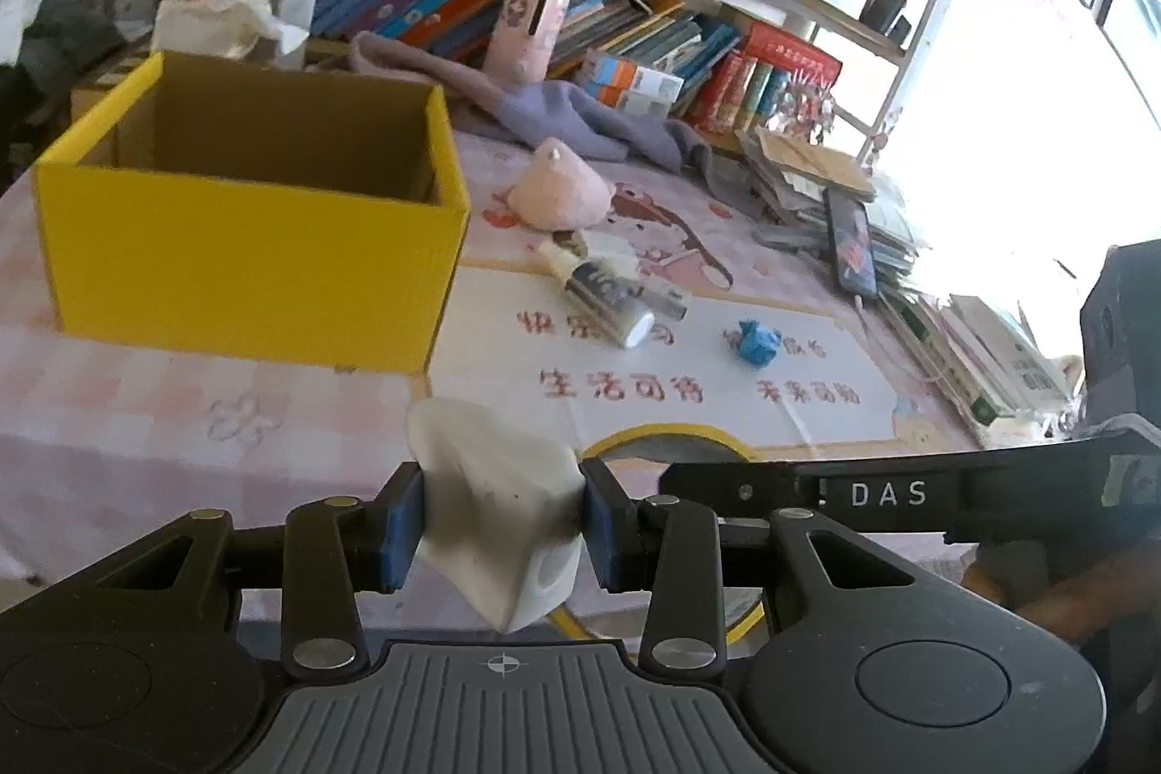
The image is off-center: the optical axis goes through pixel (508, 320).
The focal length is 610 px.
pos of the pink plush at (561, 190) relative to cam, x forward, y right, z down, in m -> (0.537, 0.049, -0.122)
